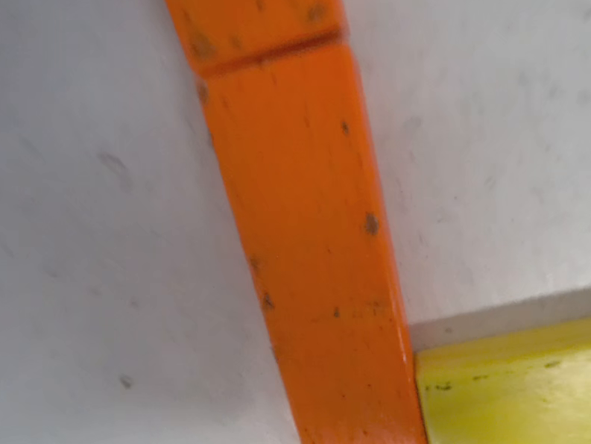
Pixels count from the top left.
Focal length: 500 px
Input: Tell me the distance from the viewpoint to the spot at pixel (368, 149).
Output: That's 0.097 metres.
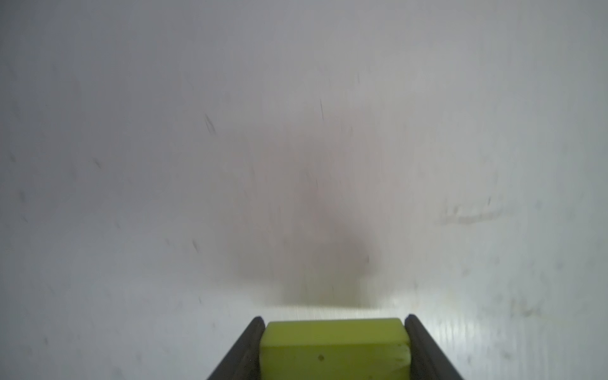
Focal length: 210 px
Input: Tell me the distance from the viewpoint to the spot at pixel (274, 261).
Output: That's 0.122 metres.
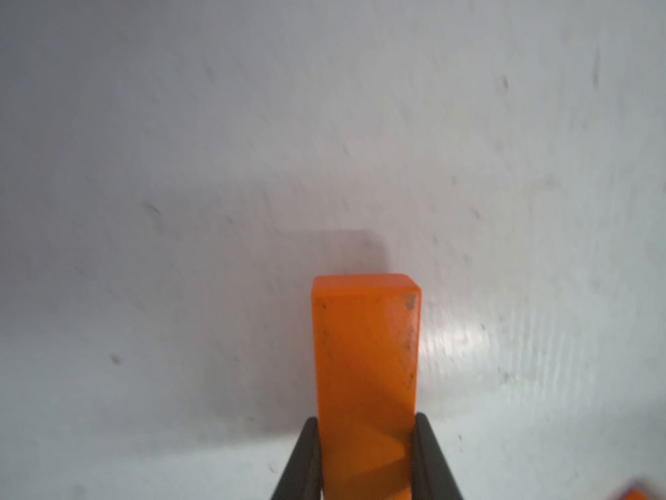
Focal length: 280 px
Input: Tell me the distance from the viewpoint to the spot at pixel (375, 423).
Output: That's 0.074 metres.
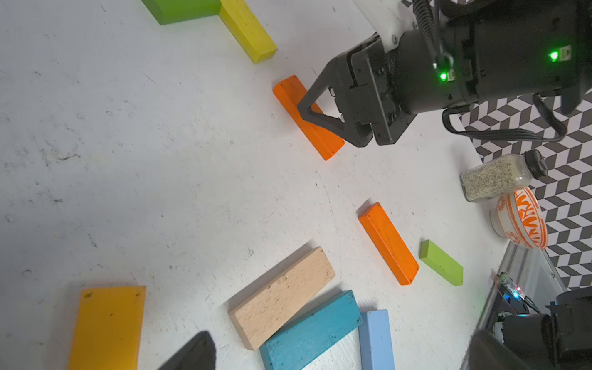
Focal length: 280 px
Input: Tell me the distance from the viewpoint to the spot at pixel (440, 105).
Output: That's 0.189 metres.
